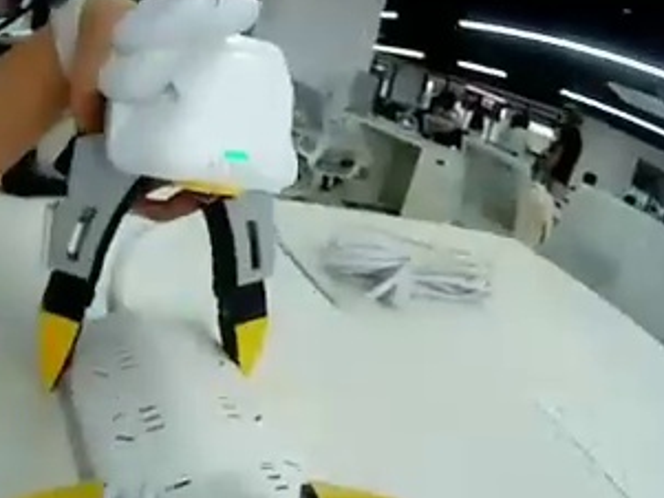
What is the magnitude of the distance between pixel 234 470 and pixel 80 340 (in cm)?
12.5

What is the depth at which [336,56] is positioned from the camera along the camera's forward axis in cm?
483.5

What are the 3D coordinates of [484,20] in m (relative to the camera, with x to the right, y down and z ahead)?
(1.914, -2.619, 4.790)

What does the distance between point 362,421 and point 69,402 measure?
17.6 centimetres

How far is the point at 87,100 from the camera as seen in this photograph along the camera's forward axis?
193 mm

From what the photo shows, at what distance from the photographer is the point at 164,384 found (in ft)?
0.668

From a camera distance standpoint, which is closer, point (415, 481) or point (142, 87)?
point (142, 87)

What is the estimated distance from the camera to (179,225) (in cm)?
48.3

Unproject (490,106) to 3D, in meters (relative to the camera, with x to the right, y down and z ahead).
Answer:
(1.891, -1.617, 4.994)

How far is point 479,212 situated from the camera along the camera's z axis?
203.6cm

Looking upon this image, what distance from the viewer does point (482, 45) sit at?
4.973 metres

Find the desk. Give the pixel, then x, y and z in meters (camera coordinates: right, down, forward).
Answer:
(543, 424), at (0.186, 0.137, 0.344)

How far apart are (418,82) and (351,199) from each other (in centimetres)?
234.1

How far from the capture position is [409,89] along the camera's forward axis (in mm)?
5282

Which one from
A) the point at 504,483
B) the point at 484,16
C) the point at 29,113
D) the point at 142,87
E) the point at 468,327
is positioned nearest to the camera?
the point at 142,87

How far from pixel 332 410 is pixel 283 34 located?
5.012m

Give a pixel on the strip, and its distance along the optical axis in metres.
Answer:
(166,388), 0.200 metres

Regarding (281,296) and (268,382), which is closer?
(268,382)

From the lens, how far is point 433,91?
5218 millimetres
